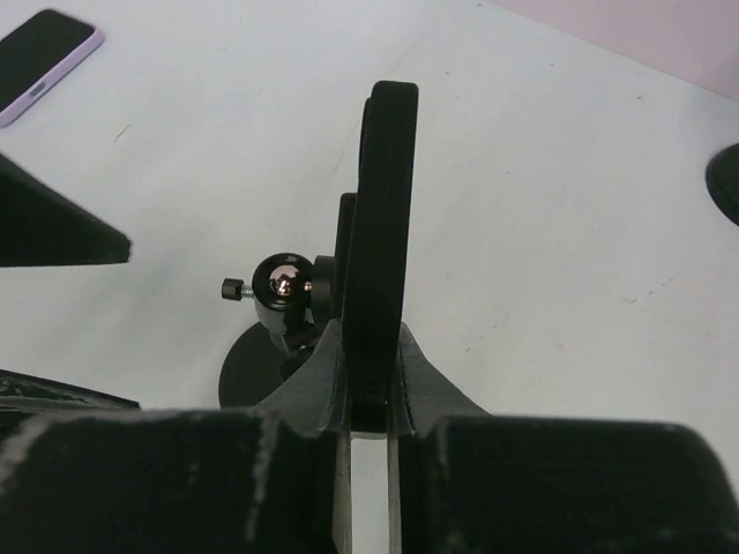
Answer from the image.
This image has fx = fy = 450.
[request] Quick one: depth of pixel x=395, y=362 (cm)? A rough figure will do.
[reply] Roughly 11 cm from the viewpoint.
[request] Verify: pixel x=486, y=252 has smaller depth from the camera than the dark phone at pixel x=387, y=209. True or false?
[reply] False
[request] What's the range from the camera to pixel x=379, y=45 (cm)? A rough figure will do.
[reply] About 51 cm from the camera.
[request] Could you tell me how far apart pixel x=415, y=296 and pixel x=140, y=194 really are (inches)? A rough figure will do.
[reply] The distance is about 10 in.
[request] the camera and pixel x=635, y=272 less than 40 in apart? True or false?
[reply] True
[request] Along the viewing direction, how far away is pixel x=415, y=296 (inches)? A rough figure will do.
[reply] The depth is 15 in.
